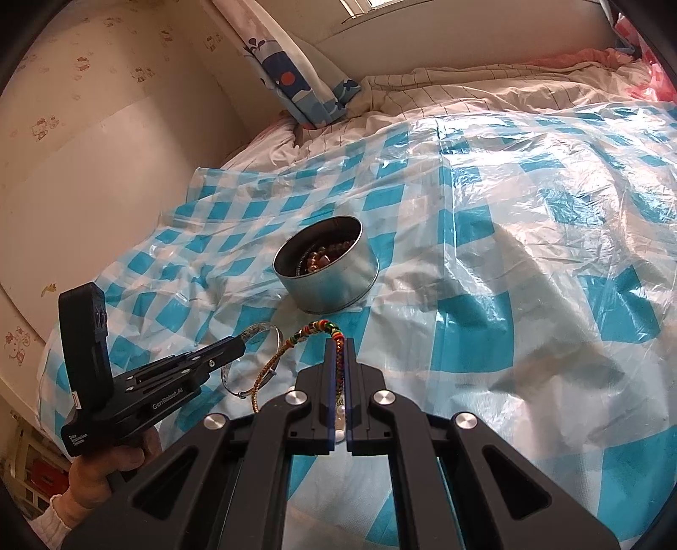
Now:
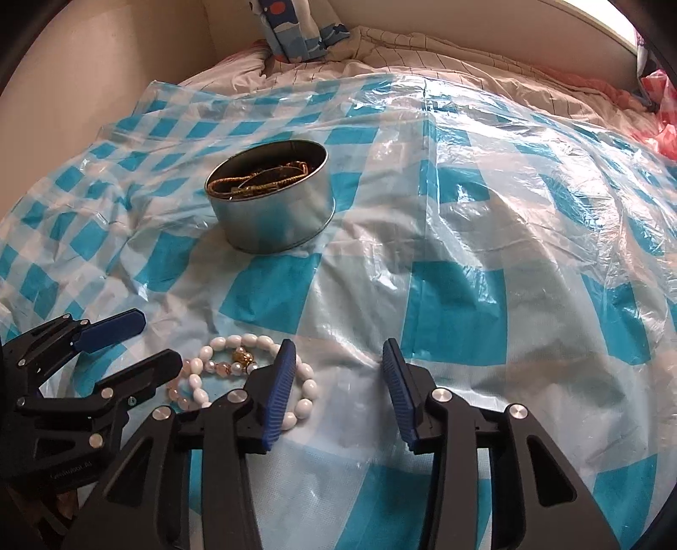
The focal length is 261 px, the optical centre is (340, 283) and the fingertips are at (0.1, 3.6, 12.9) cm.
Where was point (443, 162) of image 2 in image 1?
[458, 206]
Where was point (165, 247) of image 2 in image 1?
[248, 317]
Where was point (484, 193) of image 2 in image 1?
[490, 228]
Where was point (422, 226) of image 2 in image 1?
[441, 270]
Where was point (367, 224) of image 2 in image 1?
[402, 276]
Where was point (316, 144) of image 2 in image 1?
[353, 218]
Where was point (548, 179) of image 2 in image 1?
[549, 191]
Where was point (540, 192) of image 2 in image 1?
[539, 210]
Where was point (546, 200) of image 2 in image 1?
[544, 216]
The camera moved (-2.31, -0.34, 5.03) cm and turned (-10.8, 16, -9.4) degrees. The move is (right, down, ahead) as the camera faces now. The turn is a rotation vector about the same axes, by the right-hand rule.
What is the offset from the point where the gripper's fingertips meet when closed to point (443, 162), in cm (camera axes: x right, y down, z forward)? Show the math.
Same point in image 1: (458, 206)
Lens distortion: large, but it mostly cancels out here
With the camera's turn undone = (458, 206) rotated by (10.8, -16, 9.4) degrees = (397, 173)
Parallax in x = 397 - 443 = -46 px
Pixels from centre = 397 - 340 = 57 px
Depth = (focal length × move right - pixels from centre × move ahead) / parallax = (261 × (-2.31) - 57 × 5.03) / (-46) = (-602.91 - 286.71) / (-46) = -889.62 / (-46) = 19.3 cm
Right of the camera ≈ 8.8 cm
Down from the camera ≈ -10.3 cm
Offset = (right, down, depth) - fingertips = (8.8, -10.3, 19.3) - (0.1, 3.6, 12.9) = (8.7, -13.9, 6.4) cm
Is that point where the fingertips would close? no
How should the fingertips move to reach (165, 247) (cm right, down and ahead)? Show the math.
Same point in image 1: (248, 317)
Lens distortion: too large to triangulate
Depth by eye ≈ 19.5 cm
Right of the camera ≈ -15.7 cm
Down from the camera ≈ -3.2 cm
Offset = (right, down, depth) - fingertips = (-15.7, -3.2, 19.5) - (0.1, 3.6, 12.9) = (-15.8, -6.8, 6.6) cm
Is that point where the fingertips would close? no
